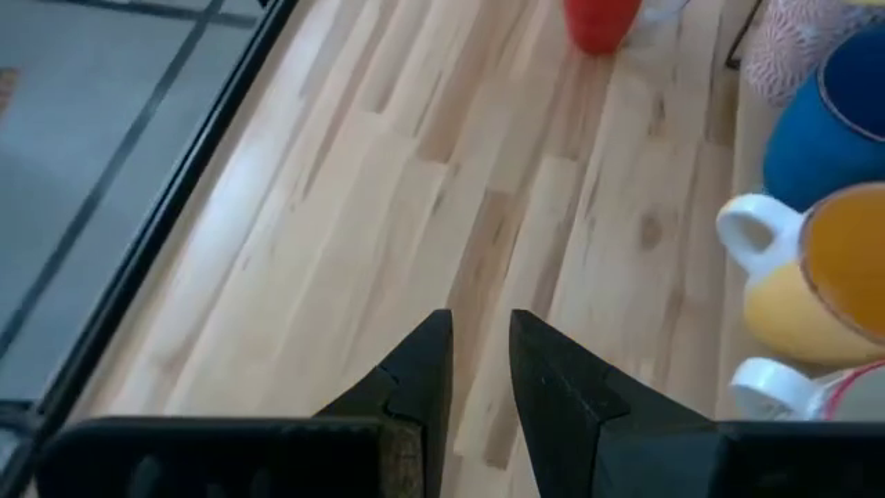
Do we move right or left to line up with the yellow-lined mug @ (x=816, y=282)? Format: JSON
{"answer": "right"}

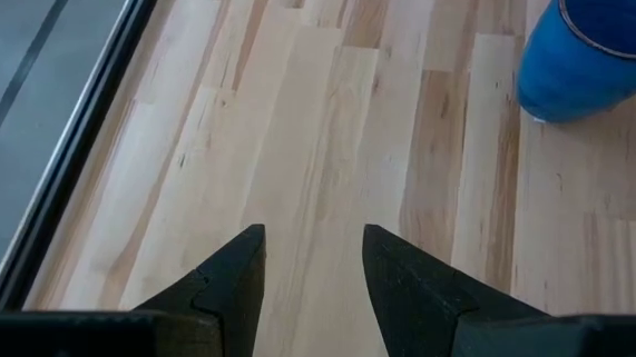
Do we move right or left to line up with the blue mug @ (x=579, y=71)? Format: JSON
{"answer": "right"}

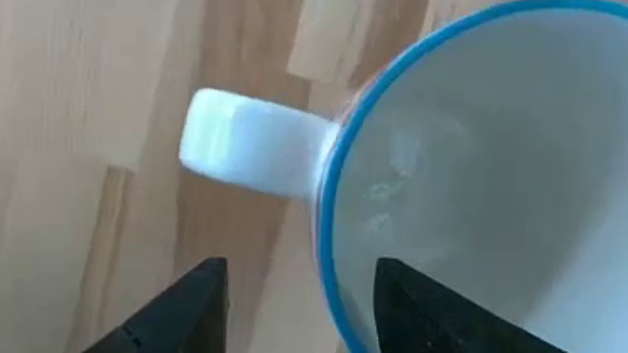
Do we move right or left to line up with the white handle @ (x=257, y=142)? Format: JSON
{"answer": "left"}

